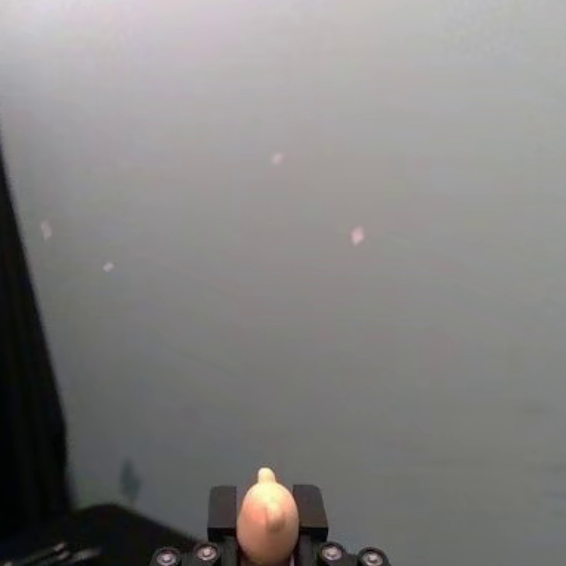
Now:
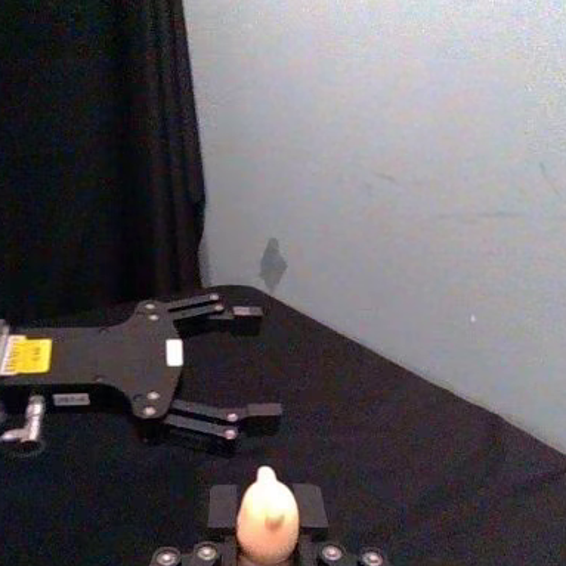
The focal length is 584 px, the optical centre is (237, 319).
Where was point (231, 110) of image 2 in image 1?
[78, 354]
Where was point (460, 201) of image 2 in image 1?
[254, 424]
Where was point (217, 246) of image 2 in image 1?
[82, 469]
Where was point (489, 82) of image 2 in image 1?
[253, 341]
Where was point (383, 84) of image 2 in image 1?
[187, 340]
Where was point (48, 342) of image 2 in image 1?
out of view
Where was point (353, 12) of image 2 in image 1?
[158, 289]
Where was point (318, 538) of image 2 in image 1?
on the gripper
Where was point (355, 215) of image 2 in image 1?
[186, 437]
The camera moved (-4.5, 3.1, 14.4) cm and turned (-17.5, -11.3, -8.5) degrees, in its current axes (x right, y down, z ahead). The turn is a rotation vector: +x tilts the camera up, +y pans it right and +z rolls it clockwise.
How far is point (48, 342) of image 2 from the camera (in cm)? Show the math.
Match in image 1: out of view, so can't triangulate
Depth by eye ~ 31.9 cm
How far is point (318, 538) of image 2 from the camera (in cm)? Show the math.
Match in image 1: it moves with the camera, so can't triangulate
Depth by eye ~ 14.3 cm
